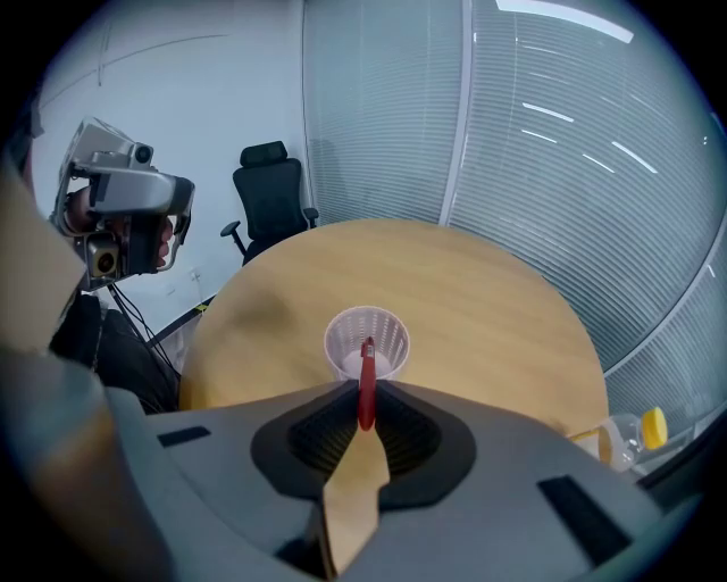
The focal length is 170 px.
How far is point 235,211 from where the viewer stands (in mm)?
1092

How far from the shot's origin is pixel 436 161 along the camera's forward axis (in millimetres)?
608

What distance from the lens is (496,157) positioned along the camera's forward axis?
44.5 cm

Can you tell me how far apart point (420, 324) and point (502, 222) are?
0.61 m

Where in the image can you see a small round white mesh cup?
(342, 342)

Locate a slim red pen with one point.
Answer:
[366,370]

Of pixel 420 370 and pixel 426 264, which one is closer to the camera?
pixel 420 370

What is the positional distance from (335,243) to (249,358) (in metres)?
0.41

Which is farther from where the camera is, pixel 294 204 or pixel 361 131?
pixel 294 204

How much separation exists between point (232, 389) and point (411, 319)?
32.0 centimetres

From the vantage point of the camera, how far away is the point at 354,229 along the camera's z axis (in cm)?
63.3

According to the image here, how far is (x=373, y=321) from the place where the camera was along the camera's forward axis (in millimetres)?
211

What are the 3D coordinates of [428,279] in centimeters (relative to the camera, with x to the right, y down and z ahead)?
(15.7, -3.2, 41.1)

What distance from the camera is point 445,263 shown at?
47.2cm

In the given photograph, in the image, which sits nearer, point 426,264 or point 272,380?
point 272,380

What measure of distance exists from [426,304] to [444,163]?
654 millimetres

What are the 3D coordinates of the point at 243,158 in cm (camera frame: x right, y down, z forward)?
(-87.1, -95.8, 89.6)

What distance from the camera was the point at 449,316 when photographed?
0.32 meters

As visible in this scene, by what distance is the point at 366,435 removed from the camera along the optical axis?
0.575ft
